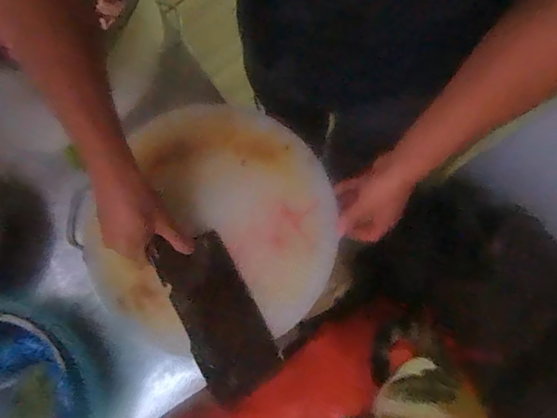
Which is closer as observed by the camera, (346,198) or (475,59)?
(475,59)

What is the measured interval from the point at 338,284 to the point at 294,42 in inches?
17.19

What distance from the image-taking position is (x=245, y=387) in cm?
49.5

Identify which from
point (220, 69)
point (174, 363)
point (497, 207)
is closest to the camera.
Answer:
point (174, 363)

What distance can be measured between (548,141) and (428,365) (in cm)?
60.3

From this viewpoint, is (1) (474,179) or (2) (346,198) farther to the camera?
(1) (474,179)

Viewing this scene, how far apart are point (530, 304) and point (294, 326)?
2.169 ft

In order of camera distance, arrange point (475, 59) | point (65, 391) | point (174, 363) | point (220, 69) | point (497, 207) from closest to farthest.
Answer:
point (475, 59), point (65, 391), point (174, 363), point (220, 69), point (497, 207)

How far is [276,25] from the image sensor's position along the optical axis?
703 millimetres

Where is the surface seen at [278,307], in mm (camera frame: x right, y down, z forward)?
(-1, 138, 554)

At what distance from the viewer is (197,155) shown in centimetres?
58.7

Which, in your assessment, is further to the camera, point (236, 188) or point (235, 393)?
point (236, 188)

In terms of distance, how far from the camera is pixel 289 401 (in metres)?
0.685

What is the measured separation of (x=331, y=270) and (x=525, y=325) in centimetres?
62.8

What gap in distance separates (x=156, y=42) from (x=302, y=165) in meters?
0.315

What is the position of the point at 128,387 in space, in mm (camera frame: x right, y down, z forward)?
(-208, 247, 535)

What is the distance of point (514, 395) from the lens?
2.832ft

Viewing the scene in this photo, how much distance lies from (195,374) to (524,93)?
0.501 metres

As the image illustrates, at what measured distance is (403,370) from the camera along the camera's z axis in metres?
0.659

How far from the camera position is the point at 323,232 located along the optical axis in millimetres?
575

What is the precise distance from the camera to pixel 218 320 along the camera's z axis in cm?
51.9

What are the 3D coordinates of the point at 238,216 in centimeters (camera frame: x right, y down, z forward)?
(-5.9, 1.1, 57.1)

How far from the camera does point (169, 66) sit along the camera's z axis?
642 mm
